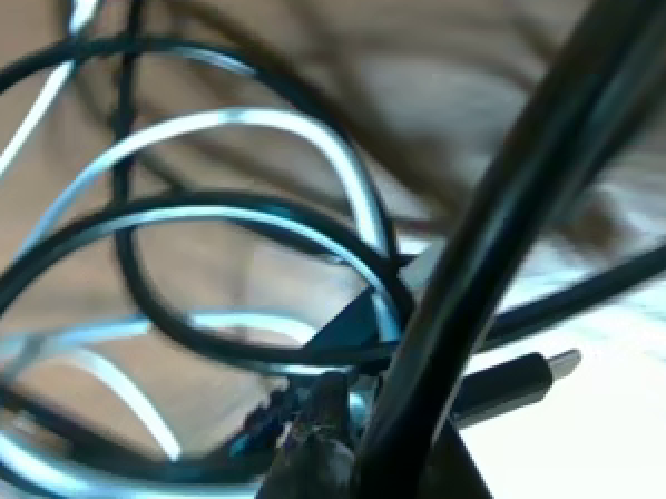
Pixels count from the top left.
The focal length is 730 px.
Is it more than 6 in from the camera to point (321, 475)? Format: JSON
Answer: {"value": false}
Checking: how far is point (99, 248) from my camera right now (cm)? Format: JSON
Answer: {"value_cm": 20.7}
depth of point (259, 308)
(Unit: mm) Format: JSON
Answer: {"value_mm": 184}
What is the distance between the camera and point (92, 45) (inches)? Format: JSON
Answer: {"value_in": 7.1}
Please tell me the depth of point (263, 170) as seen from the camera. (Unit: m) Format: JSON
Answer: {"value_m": 0.171}
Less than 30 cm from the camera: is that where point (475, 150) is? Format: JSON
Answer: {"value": true}
